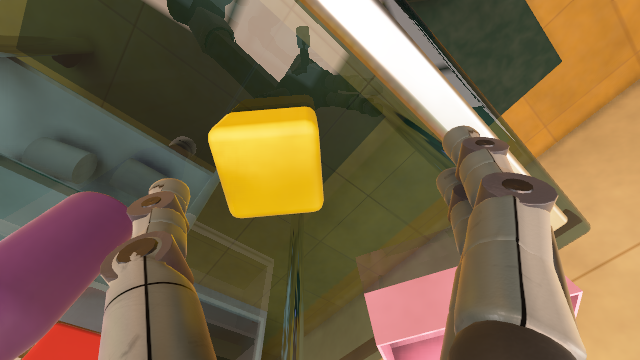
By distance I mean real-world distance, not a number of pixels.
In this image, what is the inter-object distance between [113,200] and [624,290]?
115.3cm

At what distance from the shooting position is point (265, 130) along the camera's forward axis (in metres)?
0.147

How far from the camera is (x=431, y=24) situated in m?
0.783

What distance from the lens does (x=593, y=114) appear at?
0.973 metres

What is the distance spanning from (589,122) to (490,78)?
48.7 centimetres

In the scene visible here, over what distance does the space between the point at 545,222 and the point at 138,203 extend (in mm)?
140

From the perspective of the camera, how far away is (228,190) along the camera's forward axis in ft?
0.541

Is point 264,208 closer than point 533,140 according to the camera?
Yes

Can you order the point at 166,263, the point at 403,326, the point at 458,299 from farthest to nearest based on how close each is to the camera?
the point at 403,326 → the point at 166,263 → the point at 458,299

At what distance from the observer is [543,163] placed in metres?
1.022

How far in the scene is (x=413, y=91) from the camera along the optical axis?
16.1 centimetres

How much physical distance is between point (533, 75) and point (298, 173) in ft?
3.698

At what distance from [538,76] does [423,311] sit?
1.054m

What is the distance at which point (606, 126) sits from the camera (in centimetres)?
91.5

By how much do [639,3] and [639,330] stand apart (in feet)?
3.286

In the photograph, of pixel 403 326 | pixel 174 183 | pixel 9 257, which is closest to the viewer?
pixel 174 183

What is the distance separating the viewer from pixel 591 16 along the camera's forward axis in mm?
806

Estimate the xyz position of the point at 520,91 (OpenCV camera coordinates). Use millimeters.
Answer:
(744, -329, 905)

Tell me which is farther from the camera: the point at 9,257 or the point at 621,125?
the point at 621,125

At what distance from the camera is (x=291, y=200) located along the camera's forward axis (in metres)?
0.171

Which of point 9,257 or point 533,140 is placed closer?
point 9,257

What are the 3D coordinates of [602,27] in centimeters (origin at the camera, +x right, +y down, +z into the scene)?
(95.5, -51.5, 82.4)

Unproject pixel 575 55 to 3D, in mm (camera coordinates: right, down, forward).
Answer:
(904, -440, 862)
